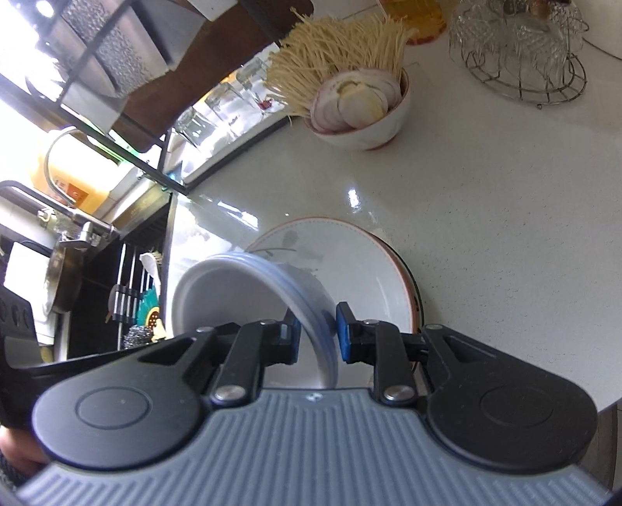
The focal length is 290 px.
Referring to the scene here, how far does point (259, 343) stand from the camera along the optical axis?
0.259 feet

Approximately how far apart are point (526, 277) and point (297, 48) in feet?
0.996

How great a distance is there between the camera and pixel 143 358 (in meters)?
0.065

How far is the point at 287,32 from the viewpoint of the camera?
33.4 cm

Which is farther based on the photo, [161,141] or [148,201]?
[148,201]

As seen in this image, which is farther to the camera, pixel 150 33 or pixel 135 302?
pixel 135 302

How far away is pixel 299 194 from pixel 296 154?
6.8cm

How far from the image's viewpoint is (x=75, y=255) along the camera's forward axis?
67.3 cm

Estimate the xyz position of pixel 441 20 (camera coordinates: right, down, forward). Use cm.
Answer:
(19.2, -33.3, 31.0)

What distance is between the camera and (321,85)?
23.5 centimetres

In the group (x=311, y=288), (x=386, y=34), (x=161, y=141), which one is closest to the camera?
(x=311, y=288)

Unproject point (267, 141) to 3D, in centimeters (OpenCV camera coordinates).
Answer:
(-7.1, -14.6, 40.9)

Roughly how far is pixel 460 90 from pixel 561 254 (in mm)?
219

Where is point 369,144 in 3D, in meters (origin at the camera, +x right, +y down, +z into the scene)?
(0.054, -0.093, 0.271)

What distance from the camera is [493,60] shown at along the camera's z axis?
0.245 meters

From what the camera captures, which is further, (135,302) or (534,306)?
(135,302)

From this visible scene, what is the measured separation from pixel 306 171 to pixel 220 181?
0.165m

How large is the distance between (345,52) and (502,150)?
7.30 inches

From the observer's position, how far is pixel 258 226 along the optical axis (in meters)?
0.349

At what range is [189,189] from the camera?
46.6 centimetres

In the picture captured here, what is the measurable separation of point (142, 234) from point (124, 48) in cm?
45.2

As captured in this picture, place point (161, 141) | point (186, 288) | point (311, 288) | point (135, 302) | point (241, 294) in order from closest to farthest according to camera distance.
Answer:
point (311, 288) → point (186, 288) → point (241, 294) → point (161, 141) → point (135, 302)

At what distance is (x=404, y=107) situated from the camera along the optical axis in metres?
0.235
